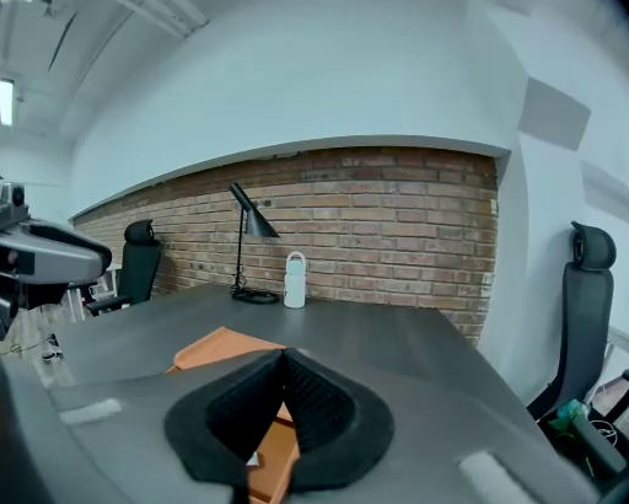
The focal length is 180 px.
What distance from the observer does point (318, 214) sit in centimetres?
84.7

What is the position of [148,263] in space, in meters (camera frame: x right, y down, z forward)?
(-1.066, 0.072, 0.908)

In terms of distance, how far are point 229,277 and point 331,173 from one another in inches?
30.23

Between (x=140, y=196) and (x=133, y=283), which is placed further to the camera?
(x=140, y=196)

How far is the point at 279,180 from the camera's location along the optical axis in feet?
2.865

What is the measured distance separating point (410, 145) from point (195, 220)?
3.955 feet

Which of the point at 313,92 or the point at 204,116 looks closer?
the point at 313,92

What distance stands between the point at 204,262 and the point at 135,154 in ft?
3.636

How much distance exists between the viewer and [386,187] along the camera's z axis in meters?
0.781

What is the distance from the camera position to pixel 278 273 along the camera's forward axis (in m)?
0.906

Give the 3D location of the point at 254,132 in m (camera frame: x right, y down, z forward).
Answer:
(-0.256, -0.556, 0.739)

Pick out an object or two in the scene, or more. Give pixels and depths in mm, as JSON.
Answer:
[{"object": "box", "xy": [220, 349], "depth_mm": 301}, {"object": "black desk lamp", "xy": [250, 231], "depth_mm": 728}, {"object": "white bottle", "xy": [295, 280], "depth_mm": 728}]

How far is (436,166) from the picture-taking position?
72.7 cm

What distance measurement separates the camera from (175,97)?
0.835 metres

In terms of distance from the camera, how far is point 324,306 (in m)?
0.764

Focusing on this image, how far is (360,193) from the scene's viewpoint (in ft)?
2.640

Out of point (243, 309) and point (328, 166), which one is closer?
point (243, 309)

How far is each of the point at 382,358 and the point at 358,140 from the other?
76.1 cm
